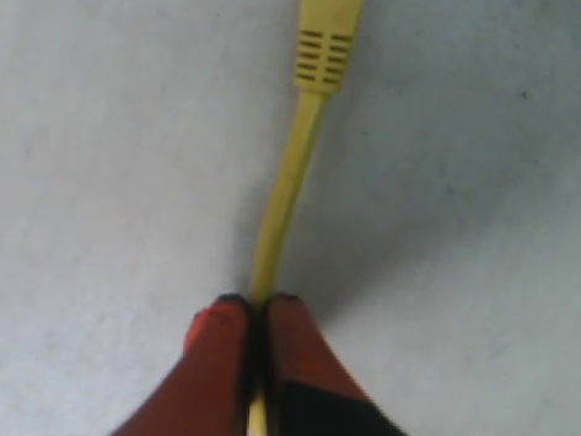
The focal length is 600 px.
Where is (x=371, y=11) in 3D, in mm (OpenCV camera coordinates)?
(16, -41, 120)

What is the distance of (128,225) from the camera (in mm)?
127

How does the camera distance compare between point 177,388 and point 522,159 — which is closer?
point 177,388

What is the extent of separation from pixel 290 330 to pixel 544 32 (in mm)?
78

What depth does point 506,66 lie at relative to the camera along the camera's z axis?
0.123m

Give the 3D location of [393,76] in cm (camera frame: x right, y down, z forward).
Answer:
(2.1, -2.9, 12.3)

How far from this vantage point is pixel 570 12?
0.121m

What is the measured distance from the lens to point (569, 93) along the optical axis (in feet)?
0.409

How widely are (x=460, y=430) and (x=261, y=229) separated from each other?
0.062m

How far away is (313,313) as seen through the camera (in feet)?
0.435

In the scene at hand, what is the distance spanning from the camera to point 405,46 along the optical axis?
121 millimetres

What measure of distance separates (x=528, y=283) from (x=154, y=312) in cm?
8.0

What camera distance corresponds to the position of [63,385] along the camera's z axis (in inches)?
5.28

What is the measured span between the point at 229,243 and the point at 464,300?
2.03 inches

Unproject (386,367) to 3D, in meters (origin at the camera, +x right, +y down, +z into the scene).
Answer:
(0.021, 0.032, 0.135)

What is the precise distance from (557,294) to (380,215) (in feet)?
0.134

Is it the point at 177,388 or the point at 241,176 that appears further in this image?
the point at 241,176

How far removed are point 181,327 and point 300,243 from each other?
3.2cm

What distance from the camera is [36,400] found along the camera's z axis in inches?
5.30

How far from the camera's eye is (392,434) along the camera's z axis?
7.5 centimetres

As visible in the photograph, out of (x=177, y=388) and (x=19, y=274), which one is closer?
(x=177, y=388)
